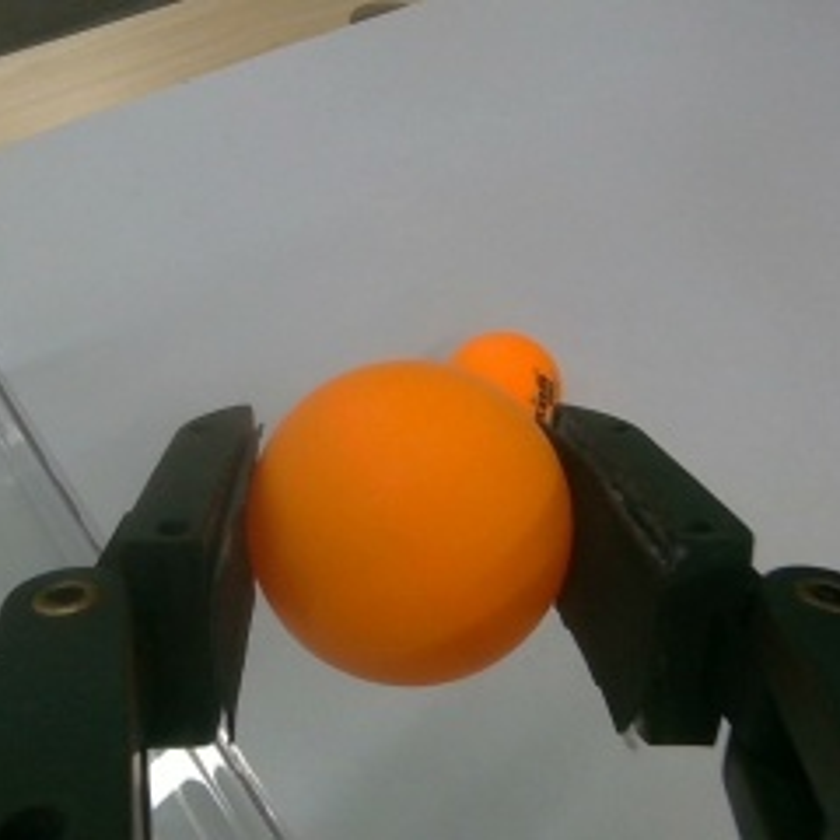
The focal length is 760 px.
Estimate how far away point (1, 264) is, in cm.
29.6
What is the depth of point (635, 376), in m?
0.29
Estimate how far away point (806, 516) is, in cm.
25.8
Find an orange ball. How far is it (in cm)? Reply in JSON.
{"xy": [502, 358], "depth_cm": 23.8}
